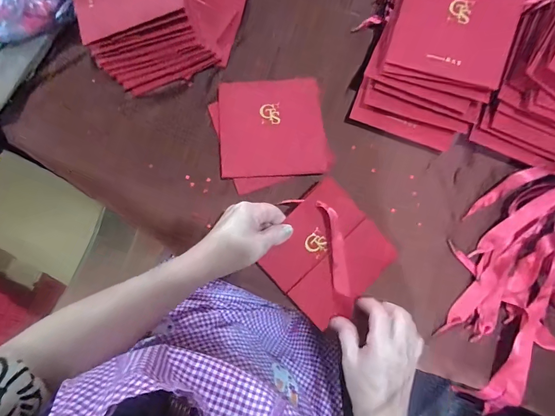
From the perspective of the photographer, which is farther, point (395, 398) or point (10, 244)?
point (10, 244)

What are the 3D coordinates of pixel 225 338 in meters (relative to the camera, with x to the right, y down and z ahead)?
(-0.065, 0.160, 0.392)

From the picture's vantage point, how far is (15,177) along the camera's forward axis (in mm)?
702

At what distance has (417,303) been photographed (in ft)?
1.356

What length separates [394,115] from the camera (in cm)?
45.2

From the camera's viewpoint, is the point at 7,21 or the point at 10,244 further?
the point at 10,244

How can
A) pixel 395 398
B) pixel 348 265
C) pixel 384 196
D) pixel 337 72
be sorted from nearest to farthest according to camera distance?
1. pixel 395 398
2. pixel 348 265
3. pixel 384 196
4. pixel 337 72

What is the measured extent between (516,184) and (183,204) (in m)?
0.447

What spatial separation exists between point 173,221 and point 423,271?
0.333m

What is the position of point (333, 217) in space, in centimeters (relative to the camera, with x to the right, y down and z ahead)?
(6.8, 1.2, 39.5)

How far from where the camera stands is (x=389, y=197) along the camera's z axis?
0.440m

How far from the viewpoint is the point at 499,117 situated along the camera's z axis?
1.419 feet

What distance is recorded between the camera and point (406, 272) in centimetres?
42.0

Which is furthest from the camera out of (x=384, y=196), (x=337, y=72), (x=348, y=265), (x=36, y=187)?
(x=36, y=187)

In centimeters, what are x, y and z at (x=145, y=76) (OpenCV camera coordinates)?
(-18.4, -18.3, 43.5)

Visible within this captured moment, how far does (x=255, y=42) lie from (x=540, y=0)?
14.96 inches

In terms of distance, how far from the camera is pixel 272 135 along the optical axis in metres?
0.435

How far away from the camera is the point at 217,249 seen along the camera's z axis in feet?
1.069

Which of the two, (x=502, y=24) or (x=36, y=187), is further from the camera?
(x=36, y=187)

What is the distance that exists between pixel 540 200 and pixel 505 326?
164 millimetres

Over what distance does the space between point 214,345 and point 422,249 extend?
289 mm

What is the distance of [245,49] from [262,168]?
7.63 inches

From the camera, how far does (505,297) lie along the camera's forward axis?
413 mm
